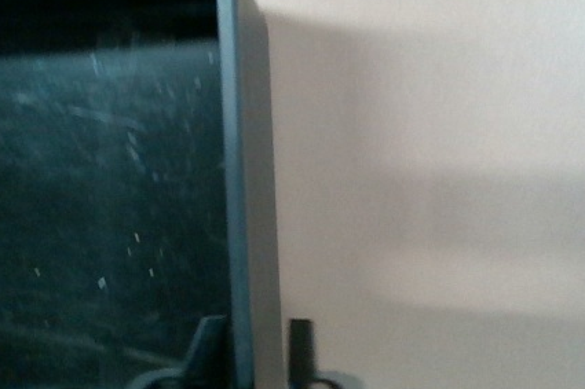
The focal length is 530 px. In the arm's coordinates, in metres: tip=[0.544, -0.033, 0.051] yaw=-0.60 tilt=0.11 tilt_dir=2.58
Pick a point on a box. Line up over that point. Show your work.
Box: at (242, 173)
Spot straight below the gripper: (260, 353)
Offset right in the image ~ 0.005 m (measured in the arm's xy plane; from this camera angle, the point appears left of the landing spot)
Offset up in the image ~ 0.062 m
Image right, in the arm's axes = (cos(yaw), sin(yaw)) = (cos(-0.60), sin(-0.60)) = (0.825, -0.565)
Image up, in the arm's axes = (-sin(yaw), cos(yaw)) = (0.565, 0.825)
Move = offset right * image right + offset up * image up = 0.005 * (0.825, -0.565) + 0.062 * (0.565, 0.825) = (0.039, 0.048) m
Goal = tip + move = (0.544, -0.033) + (0.039, 0.048) = (0.583, 0.015) m
Length of the move = sqrt(0.039**2 + 0.048**2) = 0.062 m
Lined up already (within 0.02 m)? 0.062 >= 0.02, so no
